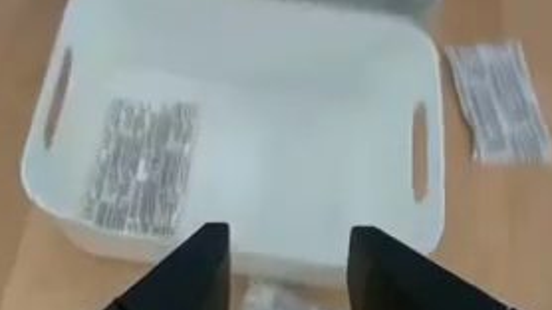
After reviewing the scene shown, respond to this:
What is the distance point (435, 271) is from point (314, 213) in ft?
0.96

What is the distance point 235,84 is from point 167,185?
0.08 meters

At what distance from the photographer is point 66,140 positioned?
1.118ft

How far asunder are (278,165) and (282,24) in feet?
0.28

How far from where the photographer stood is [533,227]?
1.333 ft

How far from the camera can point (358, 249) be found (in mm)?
101

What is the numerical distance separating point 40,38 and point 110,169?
0.11 m

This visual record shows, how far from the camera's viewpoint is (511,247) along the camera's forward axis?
1.307 ft

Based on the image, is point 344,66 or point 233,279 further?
point 344,66

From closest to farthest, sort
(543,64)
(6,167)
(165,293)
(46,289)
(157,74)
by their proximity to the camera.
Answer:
(165,293) → (46,289) → (6,167) → (157,74) → (543,64)

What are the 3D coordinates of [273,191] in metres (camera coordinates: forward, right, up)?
(0.380, -0.003, -0.021)

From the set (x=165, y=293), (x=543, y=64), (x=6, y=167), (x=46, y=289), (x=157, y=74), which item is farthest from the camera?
(x=543, y=64)

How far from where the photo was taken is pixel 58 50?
0.31m

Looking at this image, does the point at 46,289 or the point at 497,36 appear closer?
the point at 46,289

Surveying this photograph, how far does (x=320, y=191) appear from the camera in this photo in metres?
0.39

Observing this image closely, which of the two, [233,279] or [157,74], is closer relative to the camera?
[233,279]

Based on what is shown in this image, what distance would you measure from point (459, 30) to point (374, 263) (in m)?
0.40

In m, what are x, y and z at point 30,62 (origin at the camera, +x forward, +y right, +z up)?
(0.395, -0.156, 0.058)

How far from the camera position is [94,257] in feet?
1.15

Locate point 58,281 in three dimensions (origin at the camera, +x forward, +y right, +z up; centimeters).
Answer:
(34.2, -11.8, -6.8)

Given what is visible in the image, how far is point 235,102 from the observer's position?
15.74 inches

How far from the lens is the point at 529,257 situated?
39.7 centimetres

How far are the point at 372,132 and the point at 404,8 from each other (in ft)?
0.29
